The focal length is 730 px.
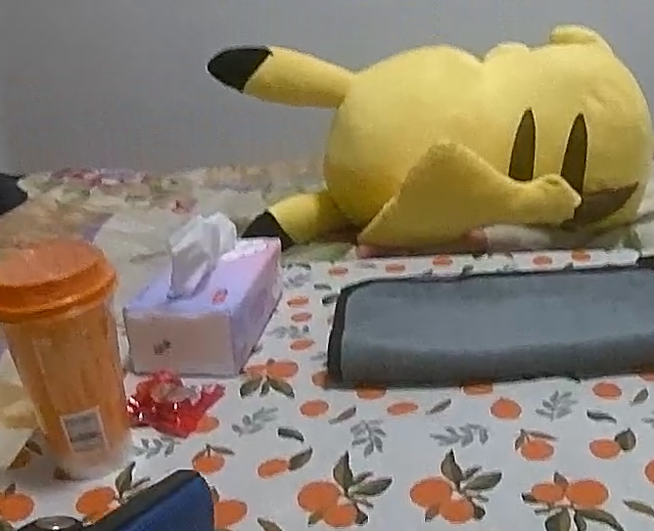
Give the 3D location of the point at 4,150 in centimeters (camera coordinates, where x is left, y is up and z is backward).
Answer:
(98.1, 35.1, -202.7)

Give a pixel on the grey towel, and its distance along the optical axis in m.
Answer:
[525, 322], 0.560 m

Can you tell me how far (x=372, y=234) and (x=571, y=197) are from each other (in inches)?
8.81

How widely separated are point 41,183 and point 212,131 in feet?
2.953

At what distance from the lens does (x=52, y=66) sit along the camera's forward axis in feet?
6.305

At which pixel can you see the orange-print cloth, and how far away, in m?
(446,493), 0.401 m

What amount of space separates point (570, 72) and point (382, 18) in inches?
43.50

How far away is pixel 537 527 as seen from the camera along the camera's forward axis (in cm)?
36.1

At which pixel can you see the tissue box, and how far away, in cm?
[207,312], 53.9 cm

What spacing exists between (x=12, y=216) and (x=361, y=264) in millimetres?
516

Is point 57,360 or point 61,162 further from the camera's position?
point 61,162

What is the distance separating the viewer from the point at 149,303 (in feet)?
1.812

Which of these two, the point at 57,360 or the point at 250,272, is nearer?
the point at 57,360

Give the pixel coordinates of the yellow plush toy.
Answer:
[476, 141]

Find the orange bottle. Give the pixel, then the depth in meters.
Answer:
(65, 356), 0.408 meters

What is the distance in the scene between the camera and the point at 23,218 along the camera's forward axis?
0.941 meters

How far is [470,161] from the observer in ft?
2.359

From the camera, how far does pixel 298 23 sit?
183.0 centimetres

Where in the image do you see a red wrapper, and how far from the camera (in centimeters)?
(172, 400), 50.2 centimeters

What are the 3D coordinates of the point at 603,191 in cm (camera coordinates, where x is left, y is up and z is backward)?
(-31.2, 8.8, -78.4)

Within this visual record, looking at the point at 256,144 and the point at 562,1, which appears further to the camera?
the point at 256,144

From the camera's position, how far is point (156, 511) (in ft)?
0.394

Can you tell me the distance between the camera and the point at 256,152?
6.455 ft
